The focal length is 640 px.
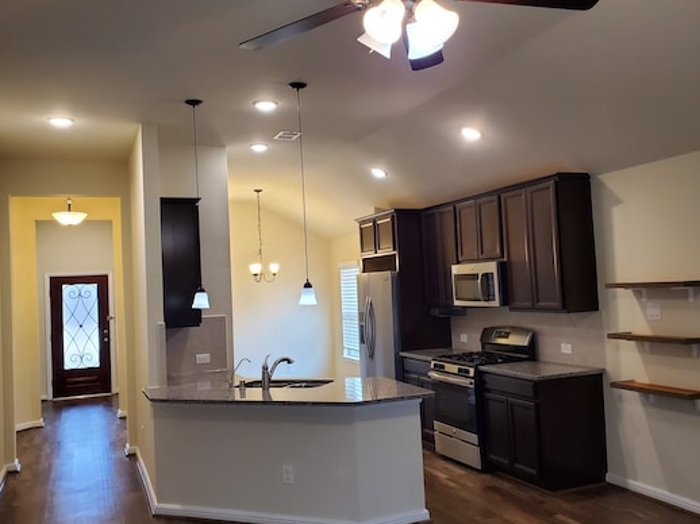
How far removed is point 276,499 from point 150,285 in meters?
1.88

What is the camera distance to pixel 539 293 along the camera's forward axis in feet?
16.4

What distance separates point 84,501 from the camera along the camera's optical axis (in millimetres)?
5022

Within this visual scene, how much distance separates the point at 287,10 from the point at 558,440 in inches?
138

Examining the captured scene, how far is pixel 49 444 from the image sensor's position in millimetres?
7150

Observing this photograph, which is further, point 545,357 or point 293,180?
point 293,180

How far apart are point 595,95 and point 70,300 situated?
9038 millimetres

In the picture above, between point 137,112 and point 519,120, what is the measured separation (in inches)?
108

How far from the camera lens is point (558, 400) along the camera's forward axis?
469 centimetres

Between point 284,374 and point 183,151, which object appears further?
point 284,374

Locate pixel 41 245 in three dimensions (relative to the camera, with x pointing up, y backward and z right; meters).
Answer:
(0.27, -10.31, -4.84)

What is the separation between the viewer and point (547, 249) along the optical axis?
4.89 m

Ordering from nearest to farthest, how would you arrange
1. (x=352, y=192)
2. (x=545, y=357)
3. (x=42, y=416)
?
(x=545, y=357), (x=352, y=192), (x=42, y=416)

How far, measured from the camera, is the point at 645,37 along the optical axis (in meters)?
3.22

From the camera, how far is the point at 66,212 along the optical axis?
25.8 ft

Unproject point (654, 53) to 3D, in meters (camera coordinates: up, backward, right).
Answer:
(1.10, -3.31, 1.61)

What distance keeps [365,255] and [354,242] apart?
142cm

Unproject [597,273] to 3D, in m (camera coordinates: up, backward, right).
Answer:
(-0.09, -4.83, 1.90)

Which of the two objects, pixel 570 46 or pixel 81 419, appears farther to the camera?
pixel 81 419

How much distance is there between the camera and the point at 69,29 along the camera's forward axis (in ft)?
10.5

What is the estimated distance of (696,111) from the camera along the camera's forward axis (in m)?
3.62

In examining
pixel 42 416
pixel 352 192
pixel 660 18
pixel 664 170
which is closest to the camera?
pixel 660 18

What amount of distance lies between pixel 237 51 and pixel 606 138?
249cm
